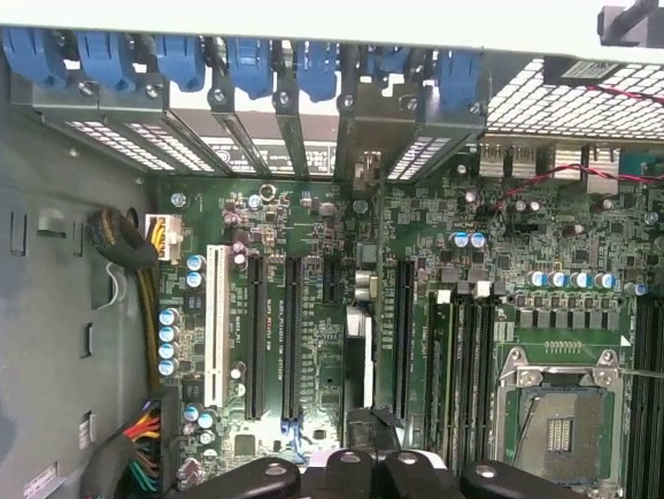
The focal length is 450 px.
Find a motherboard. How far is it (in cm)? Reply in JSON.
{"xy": [484, 361], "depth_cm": 25.7}
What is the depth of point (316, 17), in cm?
10.1
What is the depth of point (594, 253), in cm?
26.1
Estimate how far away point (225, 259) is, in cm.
24.1
